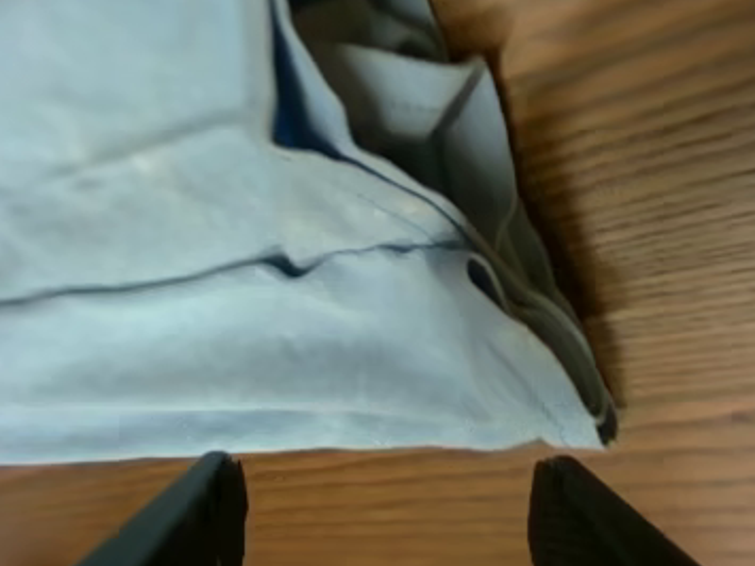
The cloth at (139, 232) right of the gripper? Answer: No
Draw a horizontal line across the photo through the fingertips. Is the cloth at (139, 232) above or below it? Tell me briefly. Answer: The cloth at (139, 232) appears above the fingertips in the photo.
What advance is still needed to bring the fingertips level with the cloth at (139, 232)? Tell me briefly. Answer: About 121 millimetres.
